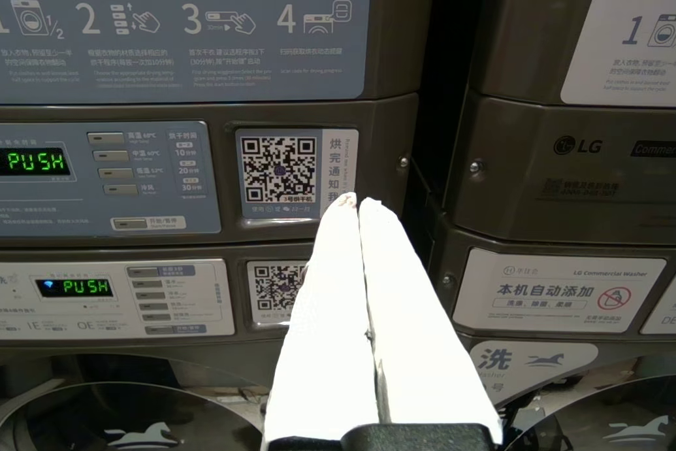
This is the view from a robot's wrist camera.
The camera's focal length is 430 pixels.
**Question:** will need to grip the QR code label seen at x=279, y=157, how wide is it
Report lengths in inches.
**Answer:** Maybe 2.4 in.

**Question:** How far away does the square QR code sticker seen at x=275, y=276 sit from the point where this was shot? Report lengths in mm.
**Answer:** I'd say 427 mm.

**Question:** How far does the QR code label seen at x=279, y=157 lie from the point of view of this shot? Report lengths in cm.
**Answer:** Close to 35.2 cm.

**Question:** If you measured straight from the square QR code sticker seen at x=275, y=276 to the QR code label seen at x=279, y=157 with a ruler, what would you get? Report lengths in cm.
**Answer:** Straight line: 12.9 cm.

